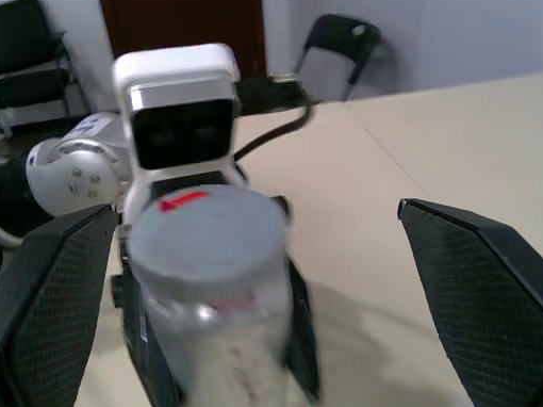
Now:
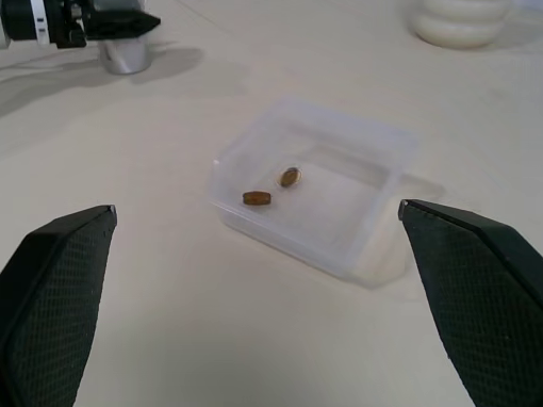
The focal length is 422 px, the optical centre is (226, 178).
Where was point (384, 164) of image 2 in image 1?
out of view
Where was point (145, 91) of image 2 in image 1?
[314, 261]
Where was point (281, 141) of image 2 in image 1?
hidden
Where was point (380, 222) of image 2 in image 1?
out of view
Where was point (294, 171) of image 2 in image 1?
out of view
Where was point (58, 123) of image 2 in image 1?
hidden
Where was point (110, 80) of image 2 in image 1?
hidden
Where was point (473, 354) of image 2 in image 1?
on the gripper
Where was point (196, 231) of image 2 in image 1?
out of view
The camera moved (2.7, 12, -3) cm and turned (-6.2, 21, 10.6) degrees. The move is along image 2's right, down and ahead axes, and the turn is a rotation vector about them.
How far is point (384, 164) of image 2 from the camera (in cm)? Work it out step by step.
Match in image 1: out of view, so can't triangulate
Estimated depth ≈ 32.9 cm
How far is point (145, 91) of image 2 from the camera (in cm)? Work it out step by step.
Match in image 1: (314, 261)
Lens distortion: small
Without the rotation = (314, 261) rotated by (6.2, -21, -10.6) degrees = (167, 211)
Parallax in y = 211 - 91 = 120 px
Pixels from centre = 211 - 178 = 33 px
Depth = (focal length × move down - pixels from centre × move ahead) / parallax = (422 × 12 - 33 × (-3)) / 120 = (5064 - (-99)) / 120 = 5163 / 120 = 43.0 cm
